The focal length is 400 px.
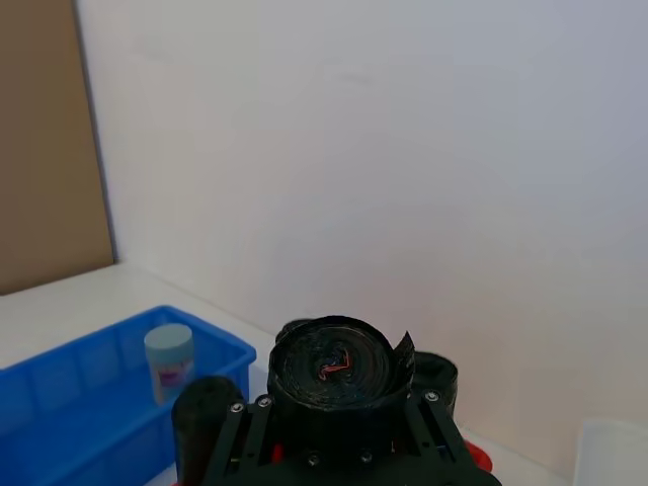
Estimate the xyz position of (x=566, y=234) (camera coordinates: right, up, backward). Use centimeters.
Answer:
(19.5, 0.7, -31.6)

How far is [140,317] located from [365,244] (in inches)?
11.42

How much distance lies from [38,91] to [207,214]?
1.233 ft

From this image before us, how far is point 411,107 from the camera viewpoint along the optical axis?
0.369m

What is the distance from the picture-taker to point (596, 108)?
284 mm

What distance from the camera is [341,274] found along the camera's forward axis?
18.63 inches

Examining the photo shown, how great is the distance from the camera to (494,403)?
0.395 meters

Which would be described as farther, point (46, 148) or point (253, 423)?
point (46, 148)

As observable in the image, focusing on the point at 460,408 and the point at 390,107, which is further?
the point at 460,408

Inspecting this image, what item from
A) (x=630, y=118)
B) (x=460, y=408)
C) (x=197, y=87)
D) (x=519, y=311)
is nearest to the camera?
(x=630, y=118)

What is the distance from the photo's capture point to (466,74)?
332 mm

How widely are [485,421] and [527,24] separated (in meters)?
0.366

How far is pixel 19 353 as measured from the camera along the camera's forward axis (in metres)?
0.538

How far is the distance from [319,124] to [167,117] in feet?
0.953

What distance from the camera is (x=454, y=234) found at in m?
0.375

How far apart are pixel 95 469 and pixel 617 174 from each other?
0.449 meters

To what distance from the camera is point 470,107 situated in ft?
1.106

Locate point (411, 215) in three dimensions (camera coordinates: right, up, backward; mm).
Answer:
(89, 28, -397)

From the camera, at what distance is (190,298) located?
686 mm

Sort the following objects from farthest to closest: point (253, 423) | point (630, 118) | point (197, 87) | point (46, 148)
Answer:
point (46, 148), point (197, 87), point (630, 118), point (253, 423)

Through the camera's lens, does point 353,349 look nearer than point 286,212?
Yes

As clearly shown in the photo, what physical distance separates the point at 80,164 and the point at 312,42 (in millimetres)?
557

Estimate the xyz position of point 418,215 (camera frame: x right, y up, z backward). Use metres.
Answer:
(0.095, 0.028, -0.392)
